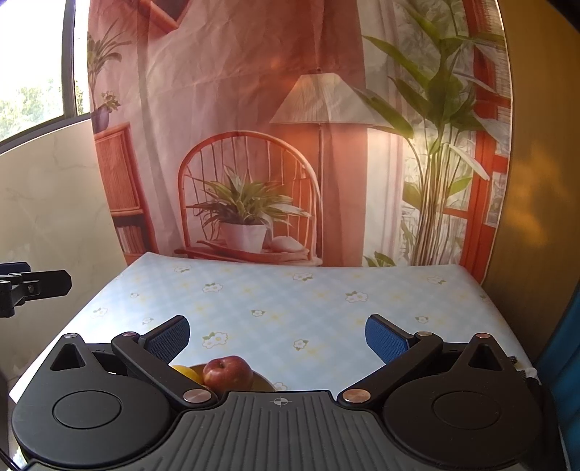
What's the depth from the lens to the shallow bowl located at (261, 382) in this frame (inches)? 13.2
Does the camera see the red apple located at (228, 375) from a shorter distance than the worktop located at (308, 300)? Yes.
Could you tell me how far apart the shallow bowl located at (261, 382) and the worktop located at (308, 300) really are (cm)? 22.2
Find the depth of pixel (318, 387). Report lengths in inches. 13.6
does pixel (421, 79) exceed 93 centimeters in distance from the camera No.
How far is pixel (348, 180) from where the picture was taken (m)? 0.617
